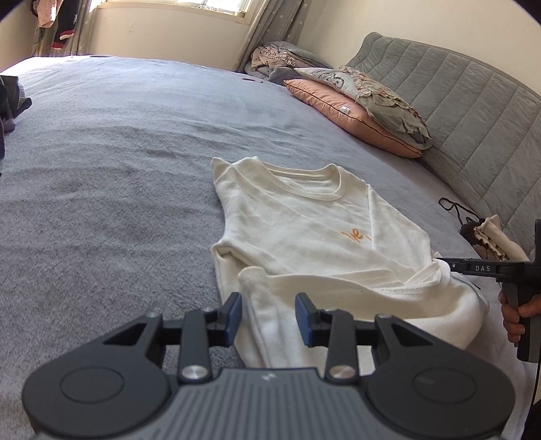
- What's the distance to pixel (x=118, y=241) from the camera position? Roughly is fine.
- Roughly 7 inches from the viewpoint.
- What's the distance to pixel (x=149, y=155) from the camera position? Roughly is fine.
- Roughly 11 inches from the viewpoint.
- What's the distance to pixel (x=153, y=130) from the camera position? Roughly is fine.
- Roughly 13 inches from the viewpoint.
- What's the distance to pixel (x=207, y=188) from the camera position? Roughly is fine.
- Roughly 11 inches from the viewpoint.
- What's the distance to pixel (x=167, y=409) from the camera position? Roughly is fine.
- Roughly 2 inches from the viewpoint.
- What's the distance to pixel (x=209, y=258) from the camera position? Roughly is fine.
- Roughly 8 inches from the viewpoint.
